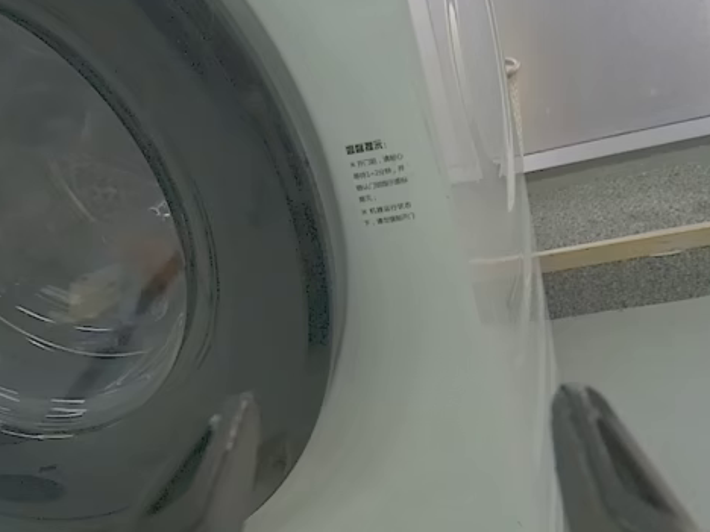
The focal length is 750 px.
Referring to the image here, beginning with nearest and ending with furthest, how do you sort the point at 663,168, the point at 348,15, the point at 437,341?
the point at 348,15 < the point at 437,341 < the point at 663,168

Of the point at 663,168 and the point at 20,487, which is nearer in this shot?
the point at 20,487

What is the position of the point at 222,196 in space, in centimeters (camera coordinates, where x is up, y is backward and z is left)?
(3.6, -39.9, 7.0)

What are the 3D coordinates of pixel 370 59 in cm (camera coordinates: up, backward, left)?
(10.4, -38.5, -0.8)

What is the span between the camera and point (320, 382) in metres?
0.43

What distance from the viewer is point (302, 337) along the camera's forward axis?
41.5cm

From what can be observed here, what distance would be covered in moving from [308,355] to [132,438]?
173mm

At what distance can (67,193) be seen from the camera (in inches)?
20.43

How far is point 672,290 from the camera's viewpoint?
1.09m

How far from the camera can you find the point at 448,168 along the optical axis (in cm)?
40.6

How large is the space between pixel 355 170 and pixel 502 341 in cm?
16.8

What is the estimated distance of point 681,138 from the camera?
1.26 metres

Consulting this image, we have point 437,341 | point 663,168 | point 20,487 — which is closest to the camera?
point 437,341

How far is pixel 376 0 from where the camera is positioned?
0.37 metres

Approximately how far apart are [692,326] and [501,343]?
2.080 feet

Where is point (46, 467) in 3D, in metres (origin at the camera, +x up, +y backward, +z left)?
(-0.145, -0.537, 0.221)

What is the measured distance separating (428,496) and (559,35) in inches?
38.31

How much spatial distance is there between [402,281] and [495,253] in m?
0.12

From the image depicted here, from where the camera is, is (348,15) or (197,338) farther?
(197,338)

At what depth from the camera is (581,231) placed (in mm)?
1126

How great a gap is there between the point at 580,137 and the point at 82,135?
1029mm

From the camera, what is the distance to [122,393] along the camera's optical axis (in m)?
0.53

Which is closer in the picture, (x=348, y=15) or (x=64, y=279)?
(x=348, y=15)
